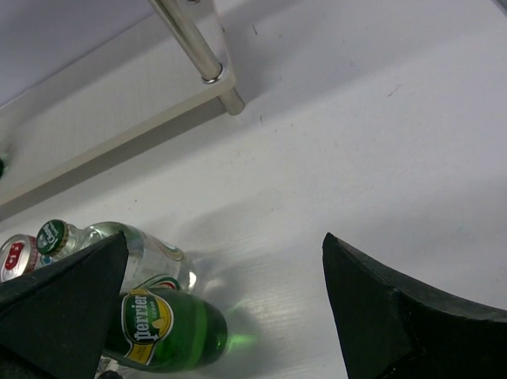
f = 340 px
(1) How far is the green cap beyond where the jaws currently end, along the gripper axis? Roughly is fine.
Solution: About 5cm
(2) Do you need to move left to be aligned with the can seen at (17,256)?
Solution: Yep
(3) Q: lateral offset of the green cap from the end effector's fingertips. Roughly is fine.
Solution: 12cm left
